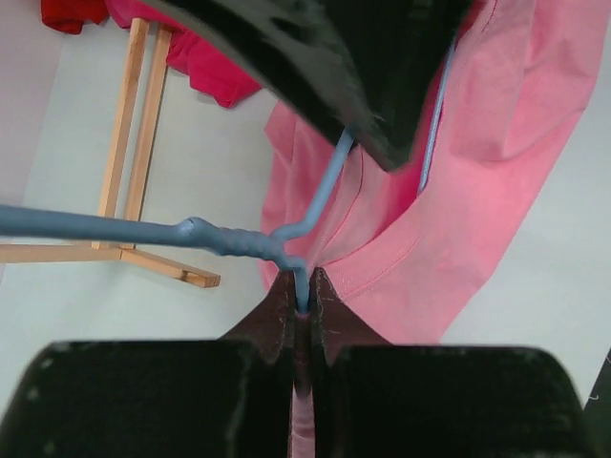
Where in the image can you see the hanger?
(224, 238)

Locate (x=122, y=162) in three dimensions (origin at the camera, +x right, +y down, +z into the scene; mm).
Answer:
(-203, -76, 404)

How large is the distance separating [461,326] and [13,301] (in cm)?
60.2

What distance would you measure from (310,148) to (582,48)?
206 mm

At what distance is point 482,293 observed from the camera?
0.291 m

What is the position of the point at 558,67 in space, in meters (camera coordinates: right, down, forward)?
(0.177, -0.117, 0.262)

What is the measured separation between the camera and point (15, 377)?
52.6cm

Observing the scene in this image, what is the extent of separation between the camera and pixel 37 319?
20.21 inches

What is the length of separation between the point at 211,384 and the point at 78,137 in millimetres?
578

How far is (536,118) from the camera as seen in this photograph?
0.870ft

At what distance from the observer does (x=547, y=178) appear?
0.277 m

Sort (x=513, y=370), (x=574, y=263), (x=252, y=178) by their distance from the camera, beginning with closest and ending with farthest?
(x=513, y=370)
(x=574, y=263)
(x=252, y=178)

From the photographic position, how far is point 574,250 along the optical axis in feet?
0.881

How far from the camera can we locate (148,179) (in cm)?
44.2

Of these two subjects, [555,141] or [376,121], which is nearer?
[376,121]

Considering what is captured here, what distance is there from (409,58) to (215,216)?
1.061ft

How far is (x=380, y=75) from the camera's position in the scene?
0.323 feet

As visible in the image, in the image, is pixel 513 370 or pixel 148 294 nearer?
pixel 513 370
